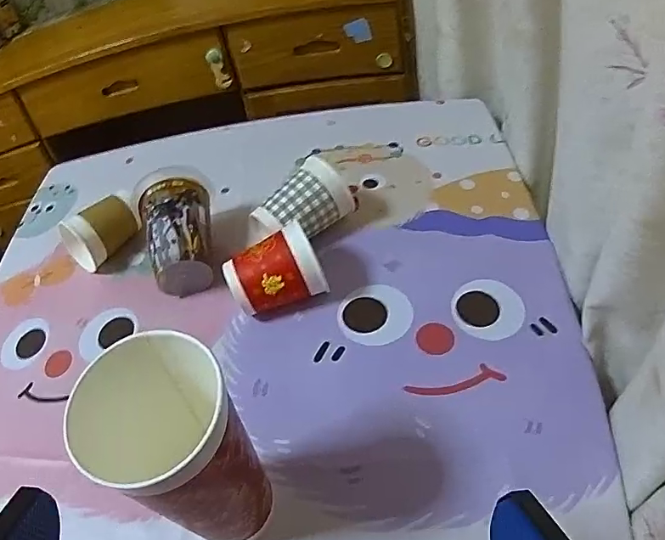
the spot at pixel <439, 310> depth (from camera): 42.0 centimetres.
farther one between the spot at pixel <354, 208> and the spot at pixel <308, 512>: The spot at pixel <354, 208>.
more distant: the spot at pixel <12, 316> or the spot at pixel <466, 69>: The spot at pixel <466, 69>.
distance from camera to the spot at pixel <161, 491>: 20.1 centimetres.
